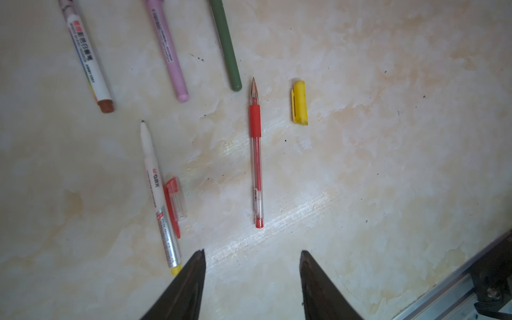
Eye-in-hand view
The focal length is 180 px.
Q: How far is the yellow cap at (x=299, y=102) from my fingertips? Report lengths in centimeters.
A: 14.3 cm
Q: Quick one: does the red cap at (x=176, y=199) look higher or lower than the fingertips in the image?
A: Higher
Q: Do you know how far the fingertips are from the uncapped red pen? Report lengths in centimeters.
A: 10.0 cm
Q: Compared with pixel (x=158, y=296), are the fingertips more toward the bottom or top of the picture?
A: Top
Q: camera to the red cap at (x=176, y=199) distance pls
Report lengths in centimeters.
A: 16.7 cm
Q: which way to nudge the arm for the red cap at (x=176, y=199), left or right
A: Left
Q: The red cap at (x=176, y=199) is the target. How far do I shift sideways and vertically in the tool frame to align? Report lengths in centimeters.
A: Left: 6.9 cm and down: 2.1 cm
